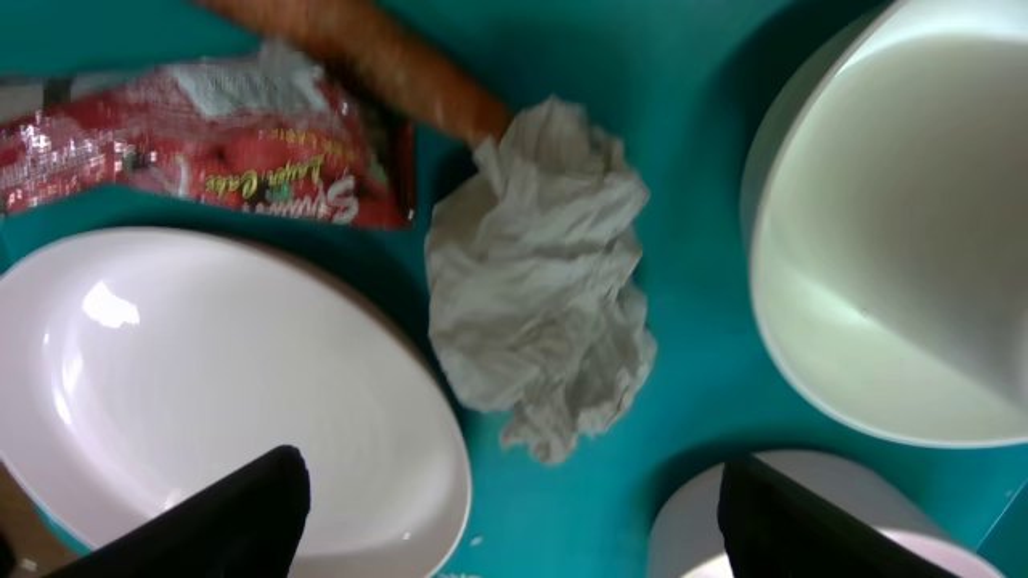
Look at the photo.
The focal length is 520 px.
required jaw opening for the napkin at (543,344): 5.5 cm
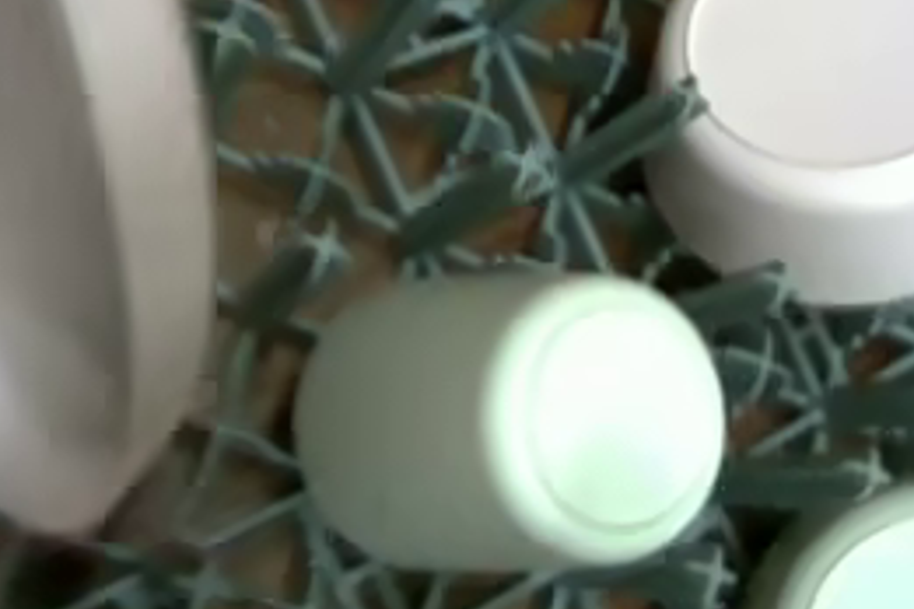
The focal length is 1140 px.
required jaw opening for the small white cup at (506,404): 6.0 cm
